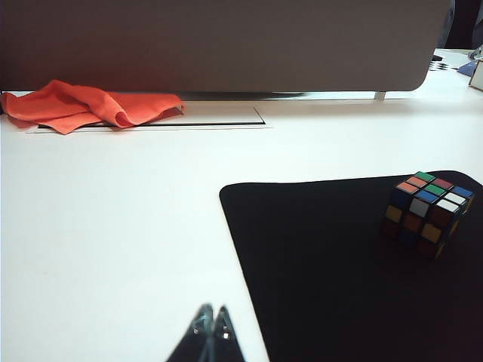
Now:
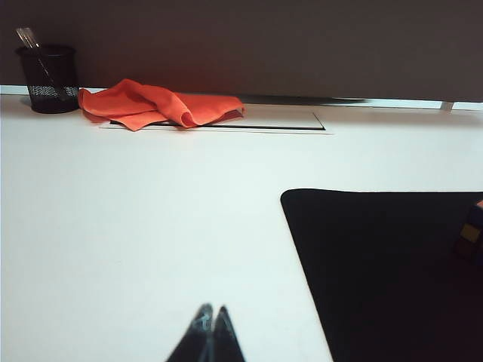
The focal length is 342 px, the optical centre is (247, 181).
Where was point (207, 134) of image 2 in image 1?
[145, 134]
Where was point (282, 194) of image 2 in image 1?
[221, 189]
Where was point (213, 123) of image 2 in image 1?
[151, 122]
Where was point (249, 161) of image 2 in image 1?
[188, 159]
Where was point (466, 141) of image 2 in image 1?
[396, 128]
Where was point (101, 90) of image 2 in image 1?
[28, 93]
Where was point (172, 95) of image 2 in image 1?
[105, 95]
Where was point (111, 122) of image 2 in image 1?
[39, 126]
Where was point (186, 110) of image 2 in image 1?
[120, 110]
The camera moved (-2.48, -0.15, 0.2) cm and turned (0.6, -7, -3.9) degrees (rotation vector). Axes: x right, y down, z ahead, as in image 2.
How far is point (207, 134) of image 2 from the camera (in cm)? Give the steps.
Match in image 1: (145, 134)
Lens distortion: small
Corrected for the turn = (145, 134) rotated by (-0.6, 7, 3.9) degrees = (192, 134)
Parallax in x = 192 - 207 = -15 px
Pixels from centre = 192 - 247 = -55 px
Depth = (focal length × move right - pixels from centre × move ahead) / parallax = (342 × (-2.48) - (-55) × 0.2) / (-15) = (-848.16 - (-11)) / (-15) = -837.16 / (-15) = 55.8 cm
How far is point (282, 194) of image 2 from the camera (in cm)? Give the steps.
Match in image 1: (221, 189)
Lens distortion: small
Corrected for the turn = (221, 189) rotated by (-0.6, 7, 3.9) degrees = (262, 192)
Parallax in x = 262 - 282 = -20 px
Pixels from centre = 262 - 247 = 15 px
Depth = (focal length × move right - pixels from centre × move ahead) / parallax = (342 × (-2.48) - 15 × 0.2) / (-20) = (-848.16 - 3) / (-20) = -851.16 / (-20) = 42.6 cm
